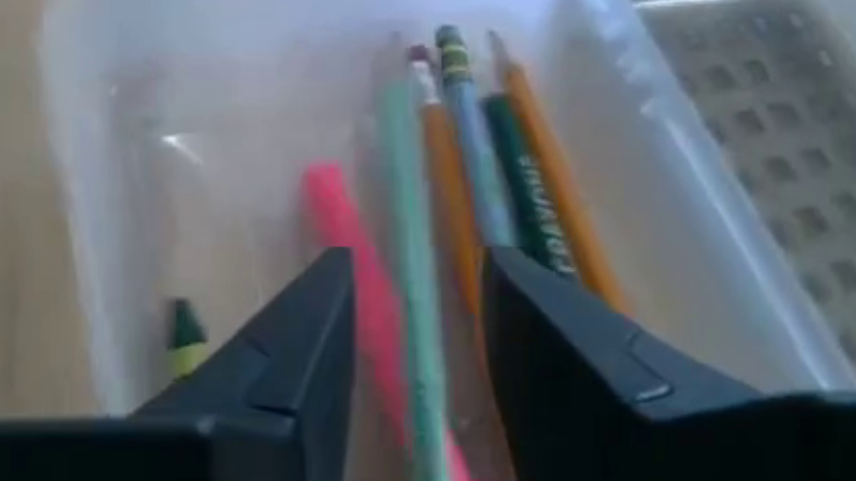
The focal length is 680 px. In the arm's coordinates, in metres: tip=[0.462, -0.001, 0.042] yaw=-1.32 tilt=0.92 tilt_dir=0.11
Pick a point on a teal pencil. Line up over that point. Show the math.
Teal pencil: at (409, 249)
Where the gripper would land: (367, 344)
Gap right in the picture ≈ 0.010 m
Gap up in the picture ≈ 0.022 m
Picture right, in the arm's axes = (cos(yaw), sin(yaw)) = (cos(-1.32), sin(-1.32)) = (0.248, -0.969)
Picture up, in the arm's axes = (-sin(yaw), cos(yaw)) = (0.969, 0.248)
Move = gap right × picture right + gap up × picture up = 0.010 × (0.248, -0.969) + 0.022 × (0.969, 0.248) = (0.024, -0.004) m
New position = tip + move = (0.462, -0.001) + (0.024, -0.004) = (0.486, -0.005) m
Distance to move = √(0.024² + (-0.004)²) = 0.024 m
Lined up before moving (within 0.02 m)? 0.024 ≥ 0.02, so no
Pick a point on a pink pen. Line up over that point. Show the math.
Pink pen: at (374, 303)
Where the gripper would land: (367, 344)
Gap right in the picture ≈ 0.001 m
Gap up in the picture ≈ 0.009 m
Picture right, in the arm's axes = (cos(yaw), sin(yaw)) = (cos(-1.32), sin(-1.32)) = (0.248, -0.969)
Picture up, in the arm's axes = (-sin(yaw), cos(yaw)) = (0.969, 0.248)
Move = gap right × picture right + gap up × picture up = 0.001 × (0.248, -0.969) + 0.009 × (0.969, 0.248) = (0.009, 0.001) m
New position = tip + move = (0.462, -0.001) + (0.009, 0.001) = (0.471, 0.000) m
Distance to move = √(0.009² + 0.001²) = 0.009 m
Lined up before moving (within 0.02 m)? 0.009 < 0.02, so yes
